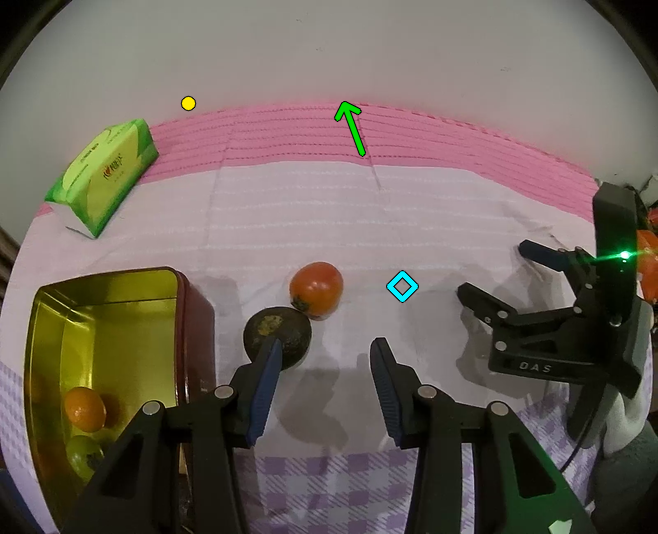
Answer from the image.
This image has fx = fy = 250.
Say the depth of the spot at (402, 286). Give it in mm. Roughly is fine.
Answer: 181
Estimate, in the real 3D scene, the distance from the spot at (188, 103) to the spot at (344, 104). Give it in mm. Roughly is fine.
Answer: 230
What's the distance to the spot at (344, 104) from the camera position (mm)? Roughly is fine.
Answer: 296
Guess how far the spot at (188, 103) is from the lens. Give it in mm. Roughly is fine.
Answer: 264
